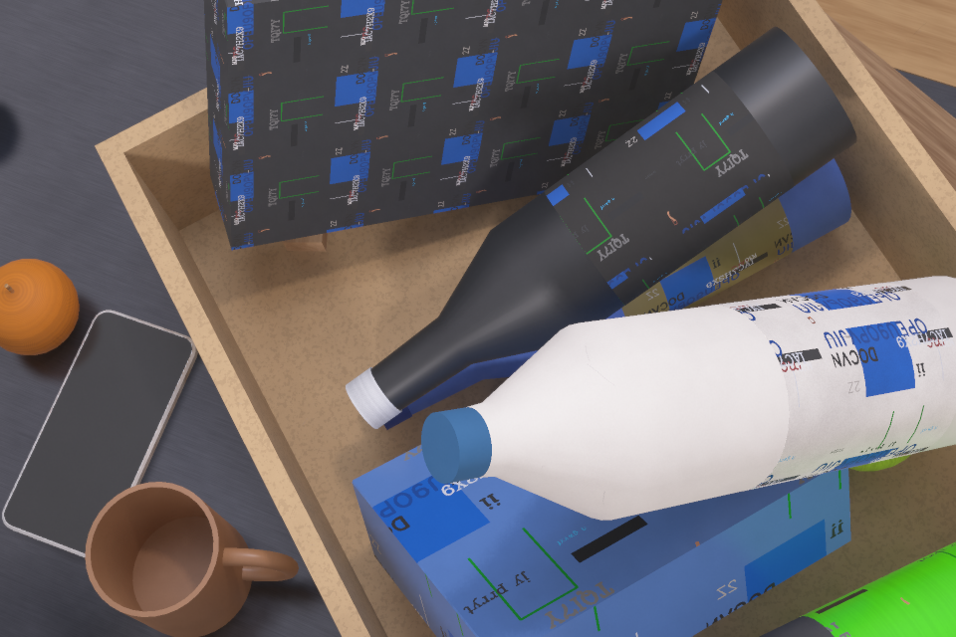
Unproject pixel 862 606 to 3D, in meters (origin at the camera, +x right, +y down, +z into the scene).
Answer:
(0.195, 0.146, 0.797)

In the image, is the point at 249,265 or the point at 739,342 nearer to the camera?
the point at 739,342

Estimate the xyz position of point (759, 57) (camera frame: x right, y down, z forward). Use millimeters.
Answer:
(146, -136, 814)

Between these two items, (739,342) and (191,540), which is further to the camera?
(191,540)

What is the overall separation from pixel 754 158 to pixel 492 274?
0.148 metres

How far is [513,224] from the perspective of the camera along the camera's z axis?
83.6cm

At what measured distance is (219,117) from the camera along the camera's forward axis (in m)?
0.850

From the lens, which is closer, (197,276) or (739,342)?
(739,342)

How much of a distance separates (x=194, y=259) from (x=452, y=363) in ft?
0.776

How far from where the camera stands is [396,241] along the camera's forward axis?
0.996m

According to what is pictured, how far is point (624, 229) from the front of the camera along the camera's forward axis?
0.813m

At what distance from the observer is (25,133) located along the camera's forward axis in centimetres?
105.2

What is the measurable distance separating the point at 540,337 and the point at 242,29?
0.223m

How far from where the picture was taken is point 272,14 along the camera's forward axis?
0.762 metres

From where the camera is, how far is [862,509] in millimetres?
912

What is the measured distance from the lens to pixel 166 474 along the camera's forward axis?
0.963m

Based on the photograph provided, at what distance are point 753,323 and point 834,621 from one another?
18.0 centimetres
